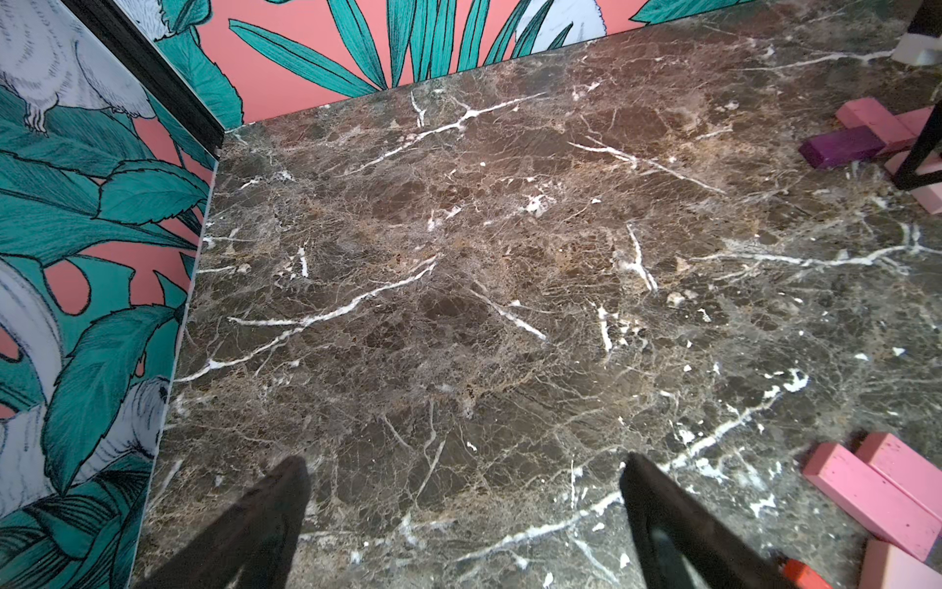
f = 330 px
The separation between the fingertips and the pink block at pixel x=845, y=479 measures 297 mm.
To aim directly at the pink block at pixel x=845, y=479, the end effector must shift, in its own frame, down.
